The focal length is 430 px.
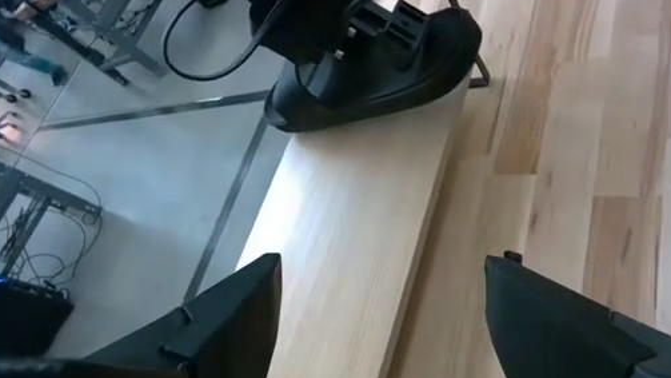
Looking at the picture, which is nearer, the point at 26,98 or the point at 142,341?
the point at 142,341

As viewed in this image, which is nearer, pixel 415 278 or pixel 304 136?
pixel 415 278

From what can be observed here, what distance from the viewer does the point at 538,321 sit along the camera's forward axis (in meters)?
0.08

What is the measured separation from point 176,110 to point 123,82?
1.21 metres

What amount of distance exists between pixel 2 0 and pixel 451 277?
3853mm

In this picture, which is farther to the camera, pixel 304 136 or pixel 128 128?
pixel 128 128

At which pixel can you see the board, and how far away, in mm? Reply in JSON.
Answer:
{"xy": [348, 265], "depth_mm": 386}

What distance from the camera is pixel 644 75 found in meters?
0.35

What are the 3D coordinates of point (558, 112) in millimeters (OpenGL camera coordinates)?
(201, 69, -383)

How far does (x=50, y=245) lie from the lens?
2817mm

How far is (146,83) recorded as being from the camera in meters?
3.57

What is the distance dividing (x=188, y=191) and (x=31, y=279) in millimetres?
1213

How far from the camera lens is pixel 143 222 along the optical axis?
2.56 m

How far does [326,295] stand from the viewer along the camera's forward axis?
1.263ft

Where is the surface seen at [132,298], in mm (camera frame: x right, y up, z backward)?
(-1060, -574, -2274)

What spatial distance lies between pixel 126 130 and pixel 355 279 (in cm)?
342.0

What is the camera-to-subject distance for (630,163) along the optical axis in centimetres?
32.7

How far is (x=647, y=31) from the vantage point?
370 mm
